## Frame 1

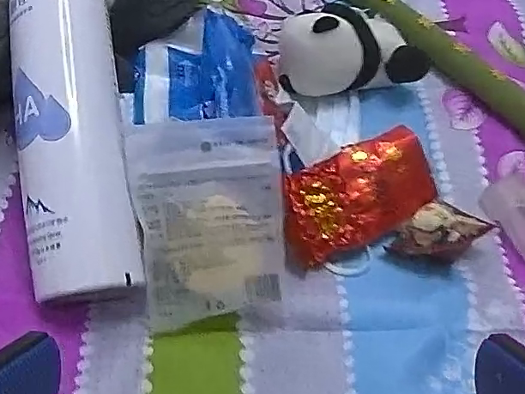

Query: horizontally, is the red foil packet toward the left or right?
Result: right
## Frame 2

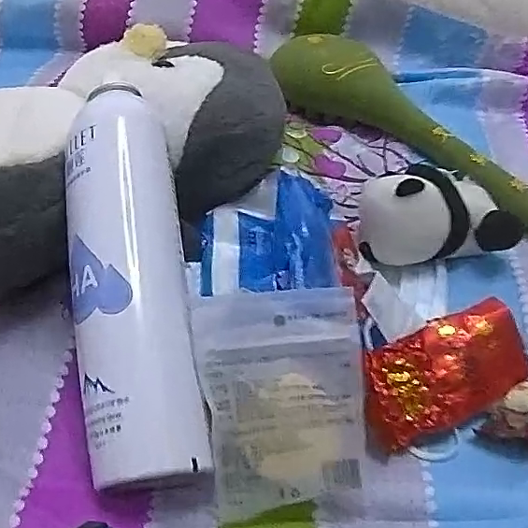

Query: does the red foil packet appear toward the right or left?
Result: right
